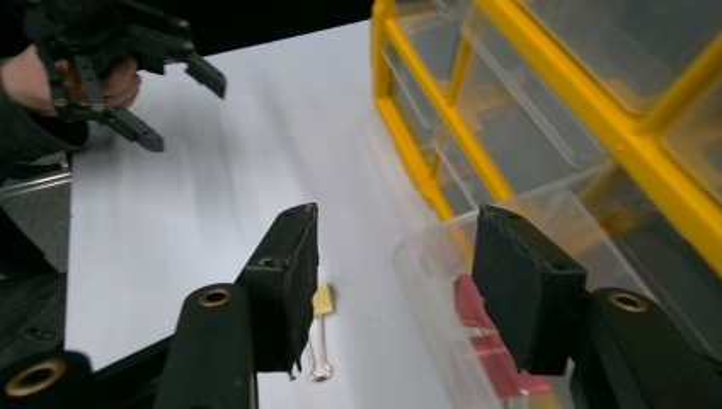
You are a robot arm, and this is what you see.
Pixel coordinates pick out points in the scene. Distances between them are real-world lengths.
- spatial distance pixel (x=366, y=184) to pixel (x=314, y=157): 7 centimetres
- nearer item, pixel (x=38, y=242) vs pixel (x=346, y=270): pixel (x=346, y=270)
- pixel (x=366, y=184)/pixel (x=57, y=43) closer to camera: pixel (x=57, y=43)
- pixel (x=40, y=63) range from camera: 29 centimetres
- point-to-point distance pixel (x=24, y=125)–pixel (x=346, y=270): 31 centimetres
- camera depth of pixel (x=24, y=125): 33 centimetres
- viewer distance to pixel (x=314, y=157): 41 centimetres
